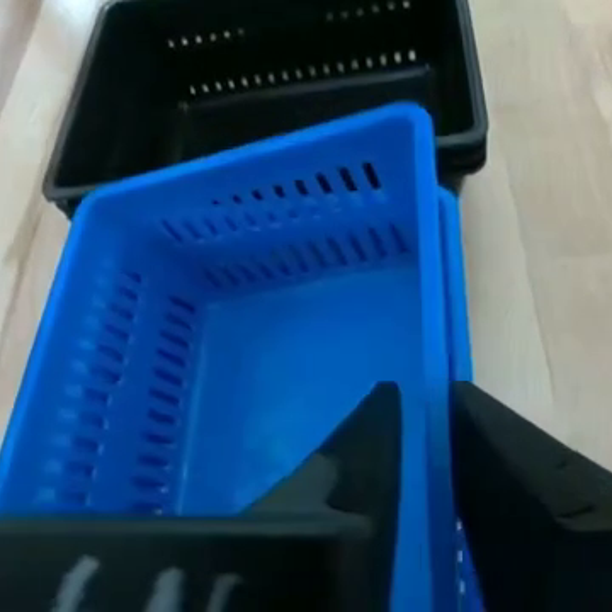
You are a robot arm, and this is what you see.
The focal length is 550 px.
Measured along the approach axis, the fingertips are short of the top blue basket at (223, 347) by 8.2 cm.
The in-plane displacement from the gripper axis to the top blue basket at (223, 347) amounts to 6.3 cm left and 2.6 cm down.
